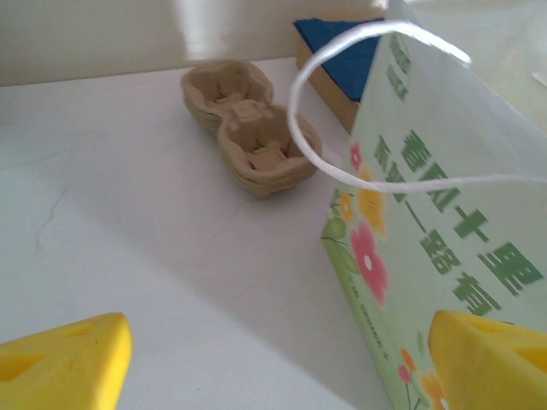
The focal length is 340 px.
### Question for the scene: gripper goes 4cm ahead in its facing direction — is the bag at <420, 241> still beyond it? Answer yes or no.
yes

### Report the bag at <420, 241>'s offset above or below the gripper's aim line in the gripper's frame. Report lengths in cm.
down: 2.7cm

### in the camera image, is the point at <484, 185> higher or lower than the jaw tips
higher

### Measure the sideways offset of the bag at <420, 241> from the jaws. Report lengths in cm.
right: 7.9cm

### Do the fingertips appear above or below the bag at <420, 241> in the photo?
below

